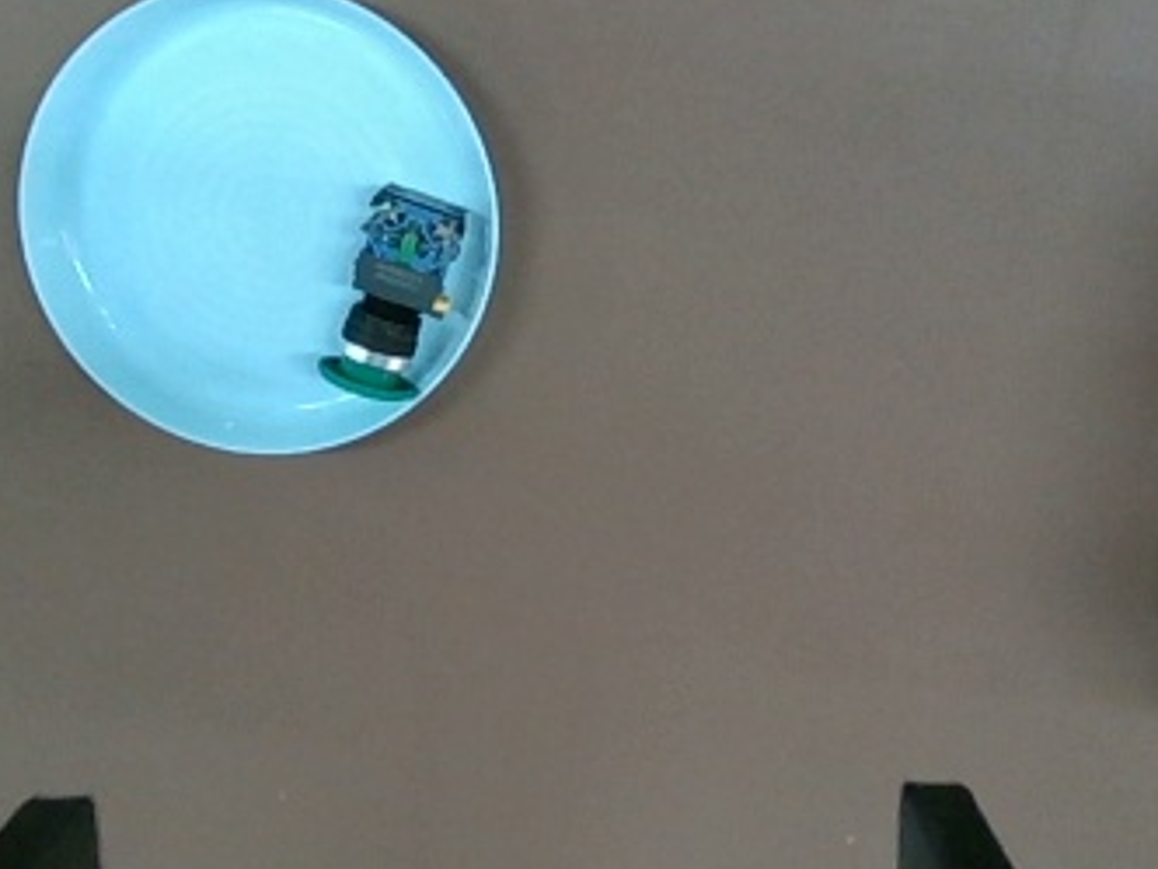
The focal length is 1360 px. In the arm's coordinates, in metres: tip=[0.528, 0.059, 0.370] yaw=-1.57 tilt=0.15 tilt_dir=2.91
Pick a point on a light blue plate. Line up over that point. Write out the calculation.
Light blue plate: at (214, 144)
Where the gripper would land: (598, 242)
Offset right in the picture ~ -0.147 m
Offset up in the picture ~ 0.041 m
Picture right, in the arm's axes = (cos(yaw), sin(yaw)) = (cos(-1.57), sin(-1.57)) = (0.001, -1.000)
Picture up, in the arm's axes = (-sin(yaw), cos(yaw)) = (1.000, 0.001)
Move = offset right * picture right + offset up * picture up = -0.147 * (0.001, -1.000) + 0.041 * (1.000, 0.001) = (0.041, 0.147) m
New position = tip + move = (0.528, 0.059) + (0.041, 0.147) = (0.569, 0.206) m
Length of the move = sqrt(0.041**2 + 0.147**2) = 0.153 m
Lined up before moving (within 0.02 m)? 0.153 >= 0.02, so no
